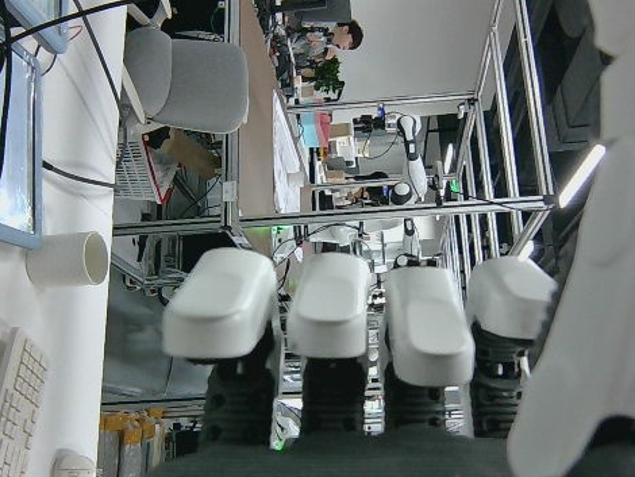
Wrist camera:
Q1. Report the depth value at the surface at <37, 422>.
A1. 95.4 cm

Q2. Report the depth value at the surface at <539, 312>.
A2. 16.7 cm

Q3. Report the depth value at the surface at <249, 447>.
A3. 12.2 cm

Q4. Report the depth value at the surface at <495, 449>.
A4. 12.2 cm

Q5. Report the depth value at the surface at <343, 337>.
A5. 16.4 cm

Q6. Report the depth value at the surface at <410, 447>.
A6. 12.4 cm

